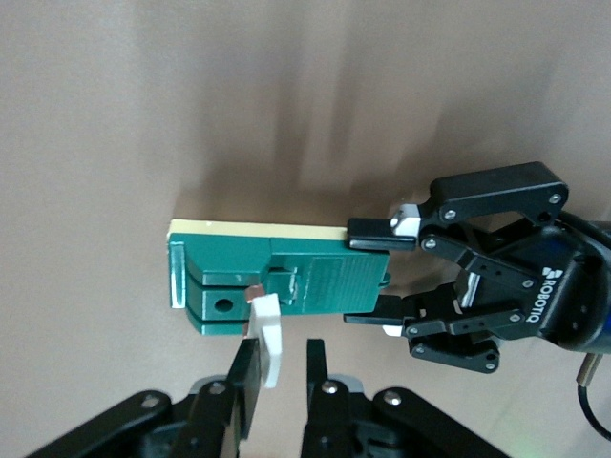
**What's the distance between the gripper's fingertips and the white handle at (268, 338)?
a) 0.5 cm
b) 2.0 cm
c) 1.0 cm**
b

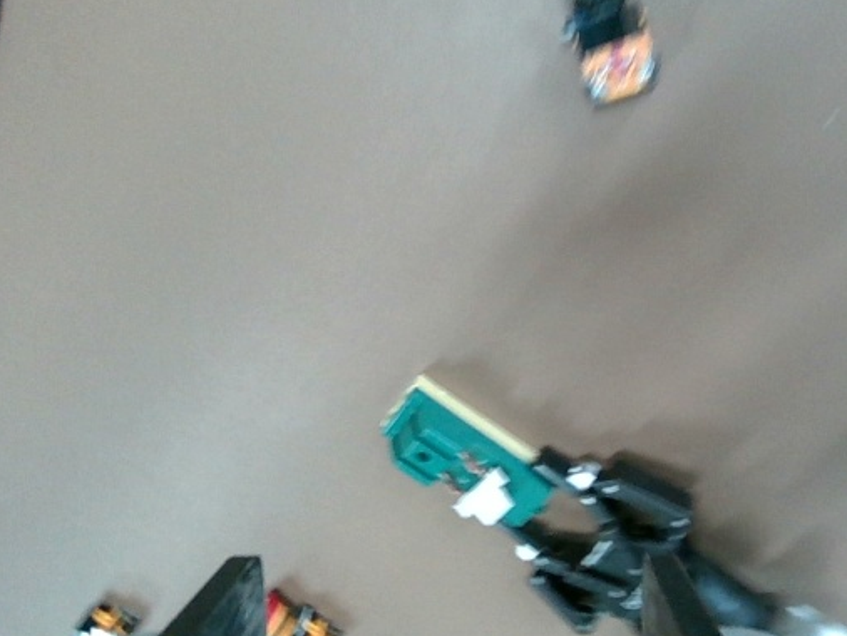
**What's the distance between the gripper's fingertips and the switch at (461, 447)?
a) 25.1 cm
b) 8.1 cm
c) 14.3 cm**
a

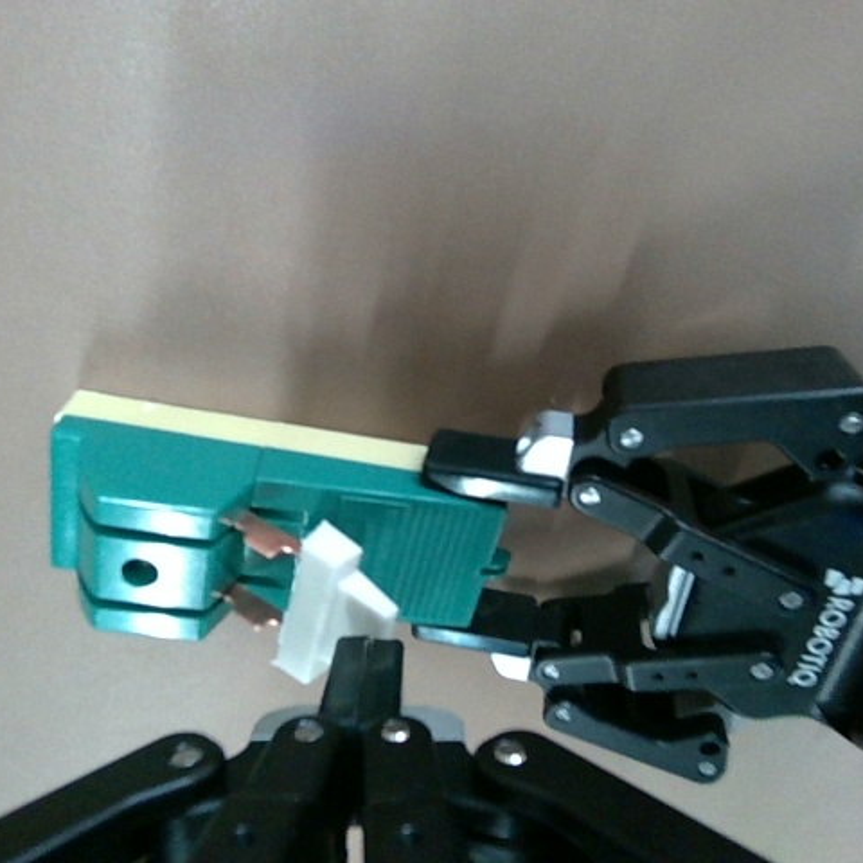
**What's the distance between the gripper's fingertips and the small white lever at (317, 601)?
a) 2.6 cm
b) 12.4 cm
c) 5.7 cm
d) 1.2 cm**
a

